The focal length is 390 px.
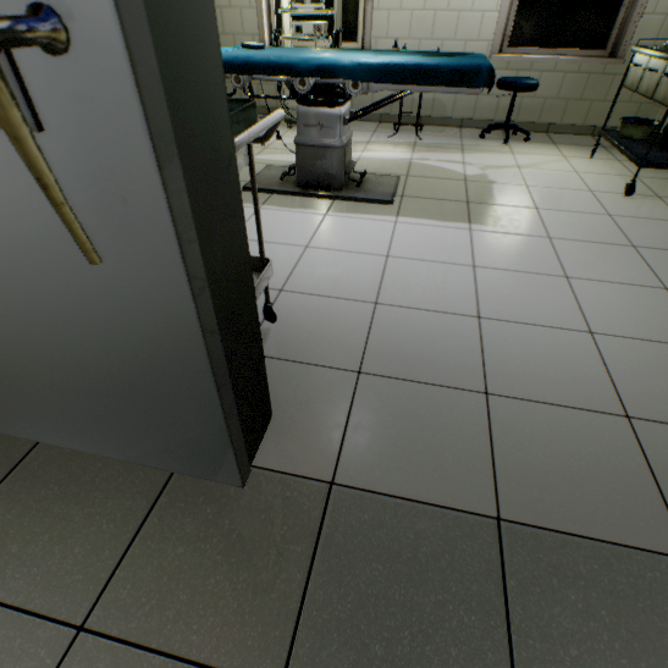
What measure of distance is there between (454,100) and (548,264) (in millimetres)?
3431

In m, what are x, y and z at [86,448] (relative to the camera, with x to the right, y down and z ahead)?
(-0.81, 0.37, 1.26)

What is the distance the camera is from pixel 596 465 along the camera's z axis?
1278mm

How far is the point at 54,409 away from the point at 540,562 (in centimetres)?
144

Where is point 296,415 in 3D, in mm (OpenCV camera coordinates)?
(-138, 299, 1419)

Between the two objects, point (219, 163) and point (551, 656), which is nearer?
point (219, 163)

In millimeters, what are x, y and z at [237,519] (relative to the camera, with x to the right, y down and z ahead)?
(-280, 539, 1127)

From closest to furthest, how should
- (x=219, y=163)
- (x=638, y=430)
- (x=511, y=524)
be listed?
(x=219, y=163) < (x=511, y=524) < (x=638, y=430)

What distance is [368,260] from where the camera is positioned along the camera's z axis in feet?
7.56

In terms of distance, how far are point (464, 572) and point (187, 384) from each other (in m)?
0.87

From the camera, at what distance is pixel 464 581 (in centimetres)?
101

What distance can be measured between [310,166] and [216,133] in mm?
2392

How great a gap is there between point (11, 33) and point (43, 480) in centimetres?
123

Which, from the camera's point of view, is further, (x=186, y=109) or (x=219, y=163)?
(x=219, y=163)

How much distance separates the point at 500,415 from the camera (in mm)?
1432

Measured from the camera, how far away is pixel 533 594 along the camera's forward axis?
0.99 meters

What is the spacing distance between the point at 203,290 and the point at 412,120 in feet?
16.6

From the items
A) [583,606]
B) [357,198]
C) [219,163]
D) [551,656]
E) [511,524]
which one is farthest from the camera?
[357,198]

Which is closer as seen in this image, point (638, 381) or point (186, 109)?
point (186, 109)

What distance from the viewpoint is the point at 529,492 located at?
3.95 feet

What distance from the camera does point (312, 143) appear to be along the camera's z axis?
287 cm

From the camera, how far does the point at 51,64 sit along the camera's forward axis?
21.0 inches

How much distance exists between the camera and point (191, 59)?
0.65 meters
